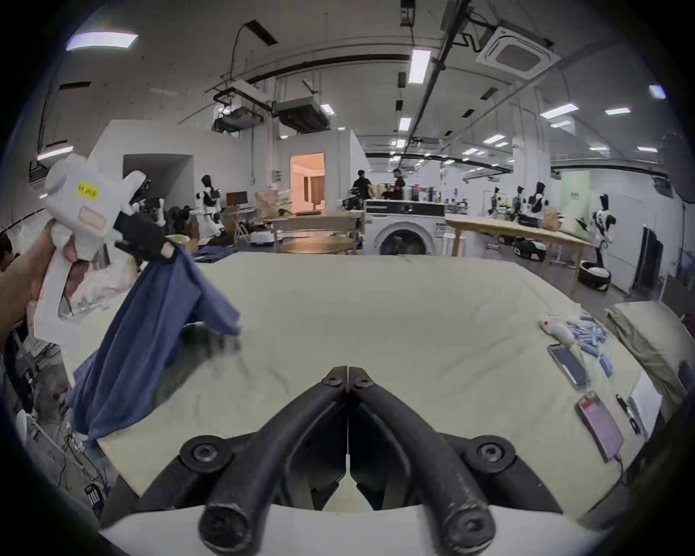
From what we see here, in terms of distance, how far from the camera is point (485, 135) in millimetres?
5551

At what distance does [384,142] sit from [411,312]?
875.0cm

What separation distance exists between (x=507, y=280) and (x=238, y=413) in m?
0.97

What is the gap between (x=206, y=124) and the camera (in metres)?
3.87

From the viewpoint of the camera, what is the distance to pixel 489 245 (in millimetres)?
3762

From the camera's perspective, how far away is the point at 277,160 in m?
5.63

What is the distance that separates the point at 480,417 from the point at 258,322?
1.640 ft

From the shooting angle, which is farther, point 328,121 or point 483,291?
point 328,121

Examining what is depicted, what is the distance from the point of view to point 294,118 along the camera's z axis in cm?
424.1

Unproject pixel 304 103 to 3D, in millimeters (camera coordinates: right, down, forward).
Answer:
(-1045, -4283, 3799)

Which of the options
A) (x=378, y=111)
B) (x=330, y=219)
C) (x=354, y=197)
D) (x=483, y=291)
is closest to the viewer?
(x=483, y=291)

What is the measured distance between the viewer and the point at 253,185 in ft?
18.03

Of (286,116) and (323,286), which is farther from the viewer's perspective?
(286,116)

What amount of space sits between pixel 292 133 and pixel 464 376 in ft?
24.74

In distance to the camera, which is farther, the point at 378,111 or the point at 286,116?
the point at 378,111

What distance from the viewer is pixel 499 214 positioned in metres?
5.01

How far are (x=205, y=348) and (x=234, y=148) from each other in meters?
6.56

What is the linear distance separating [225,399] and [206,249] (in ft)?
3.70

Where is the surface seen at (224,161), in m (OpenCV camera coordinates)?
(-3.382, -3.199, 4.409)

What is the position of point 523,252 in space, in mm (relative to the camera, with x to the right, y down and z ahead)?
(3402, -504, 3010)

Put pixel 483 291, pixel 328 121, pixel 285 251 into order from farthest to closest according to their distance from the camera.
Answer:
pixel 328 121 > pixel 285 251 > pixel 483 291

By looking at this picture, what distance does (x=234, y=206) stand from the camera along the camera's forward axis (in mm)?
4688

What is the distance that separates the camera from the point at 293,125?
4.66 meters
